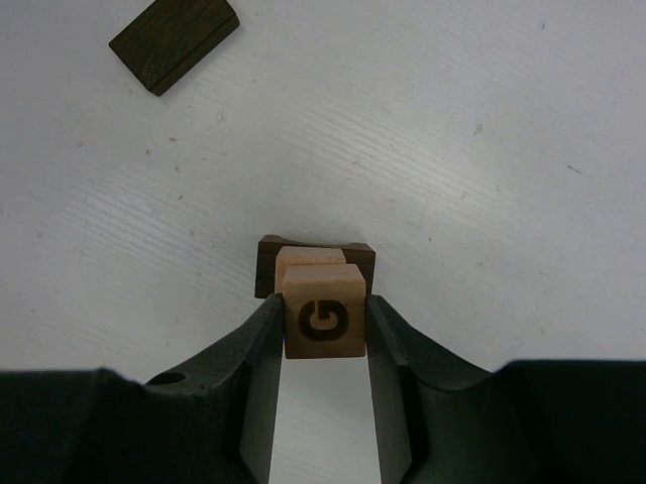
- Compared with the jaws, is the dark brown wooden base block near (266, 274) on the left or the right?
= left
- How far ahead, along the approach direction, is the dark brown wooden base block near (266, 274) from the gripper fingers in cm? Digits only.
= 3.1
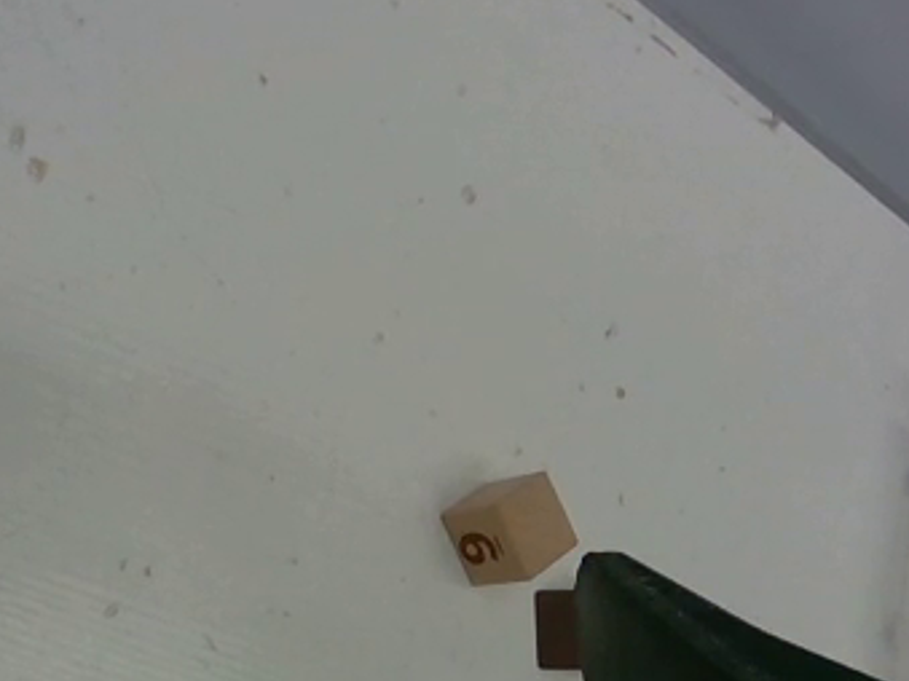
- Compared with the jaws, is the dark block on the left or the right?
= right
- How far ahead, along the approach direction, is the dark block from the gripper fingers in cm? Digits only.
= 13.5
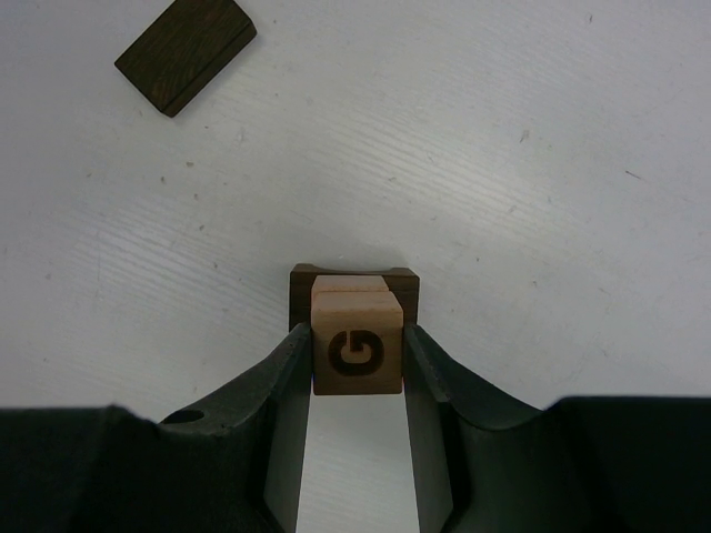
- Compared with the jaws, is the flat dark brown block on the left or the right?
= left
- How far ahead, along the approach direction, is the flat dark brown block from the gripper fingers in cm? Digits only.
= 11.4
